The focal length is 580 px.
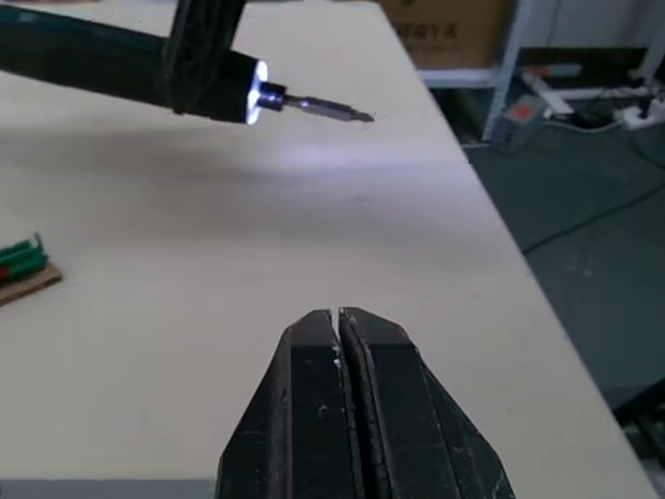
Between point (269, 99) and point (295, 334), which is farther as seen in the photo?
point (269, 99)

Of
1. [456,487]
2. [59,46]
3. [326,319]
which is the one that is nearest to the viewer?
[456,487]

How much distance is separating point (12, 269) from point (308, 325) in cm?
21.9

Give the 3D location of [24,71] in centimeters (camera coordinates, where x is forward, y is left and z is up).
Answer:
(32.0, 17.6, 10.2)

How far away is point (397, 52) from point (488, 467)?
463 mm

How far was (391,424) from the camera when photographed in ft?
0.215

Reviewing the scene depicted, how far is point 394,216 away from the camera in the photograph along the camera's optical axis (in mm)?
325

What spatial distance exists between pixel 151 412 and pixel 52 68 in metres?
0.209

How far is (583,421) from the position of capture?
0.238 meters

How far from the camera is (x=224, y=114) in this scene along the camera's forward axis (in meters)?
0.322

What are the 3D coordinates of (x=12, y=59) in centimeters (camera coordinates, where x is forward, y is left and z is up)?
(31.5, 17.9, 10.7)

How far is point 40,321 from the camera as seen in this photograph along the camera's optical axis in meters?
0.244

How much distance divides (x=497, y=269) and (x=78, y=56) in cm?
24.9

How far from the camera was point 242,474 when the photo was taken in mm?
62

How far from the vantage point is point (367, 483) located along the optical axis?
6.3cm

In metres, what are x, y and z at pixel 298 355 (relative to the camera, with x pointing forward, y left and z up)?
(0.075, 0.004, -0.014)

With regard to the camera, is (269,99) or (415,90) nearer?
(269,99)

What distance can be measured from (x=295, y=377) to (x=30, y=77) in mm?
325

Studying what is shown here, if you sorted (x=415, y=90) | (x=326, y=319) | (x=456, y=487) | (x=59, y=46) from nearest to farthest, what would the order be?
(x=456, y=487) → (x=326, y=319) → (x=59, y=46) → (x=415, y=90)

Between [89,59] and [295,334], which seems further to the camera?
[89,59]

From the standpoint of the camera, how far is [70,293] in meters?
0.257

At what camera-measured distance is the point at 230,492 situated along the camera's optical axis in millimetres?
60

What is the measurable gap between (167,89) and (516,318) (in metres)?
0.210
